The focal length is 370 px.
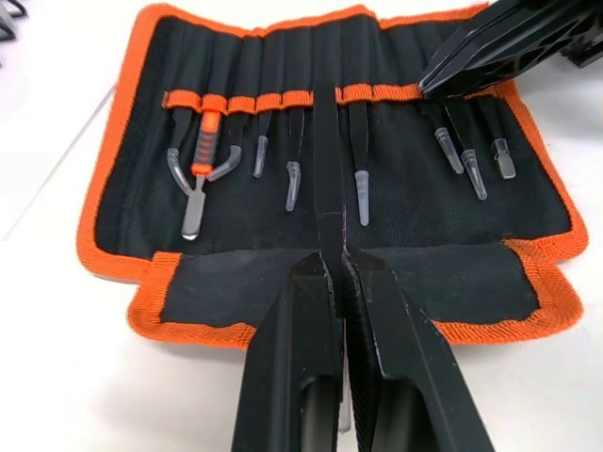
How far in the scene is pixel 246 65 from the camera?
209 millimetres

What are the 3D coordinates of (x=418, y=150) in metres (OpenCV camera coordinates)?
(0.054, -0.034, 0.171)

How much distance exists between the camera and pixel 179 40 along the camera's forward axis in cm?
21.3

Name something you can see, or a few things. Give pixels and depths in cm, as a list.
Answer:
- black fabric roll (236,216): 16.5 cm

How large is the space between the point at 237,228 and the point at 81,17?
0.783 feet

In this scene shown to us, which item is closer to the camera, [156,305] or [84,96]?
[156,305]

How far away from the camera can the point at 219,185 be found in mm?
173

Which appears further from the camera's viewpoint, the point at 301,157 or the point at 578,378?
the point at 301,157

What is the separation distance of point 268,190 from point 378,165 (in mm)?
52

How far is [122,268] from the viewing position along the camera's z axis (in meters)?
0.158

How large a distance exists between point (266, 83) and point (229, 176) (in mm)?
60

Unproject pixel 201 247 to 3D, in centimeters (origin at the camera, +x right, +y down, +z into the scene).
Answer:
(-4.3, 1.0, 15.9)

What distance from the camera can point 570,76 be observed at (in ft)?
0.636

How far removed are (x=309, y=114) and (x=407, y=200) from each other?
0.067 metres

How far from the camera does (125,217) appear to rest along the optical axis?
16.6cm

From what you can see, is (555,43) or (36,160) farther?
(36,160)

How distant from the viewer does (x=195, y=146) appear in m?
0.185

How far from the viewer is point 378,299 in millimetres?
71
